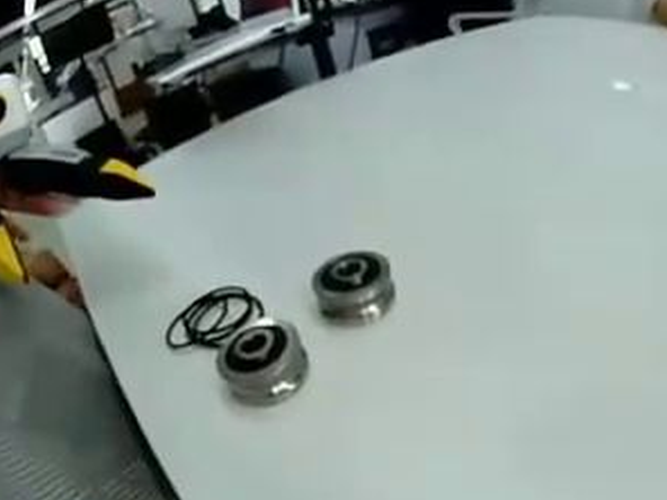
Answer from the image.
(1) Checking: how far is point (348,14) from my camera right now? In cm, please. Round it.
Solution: About 202 cm.
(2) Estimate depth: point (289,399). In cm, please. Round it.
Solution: About 21 cm.
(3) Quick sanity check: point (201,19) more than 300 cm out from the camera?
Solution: Yes.
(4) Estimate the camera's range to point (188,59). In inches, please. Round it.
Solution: About 31 in.
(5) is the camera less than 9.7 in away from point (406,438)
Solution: Yes.
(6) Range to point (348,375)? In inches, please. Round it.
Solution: About 8 in.
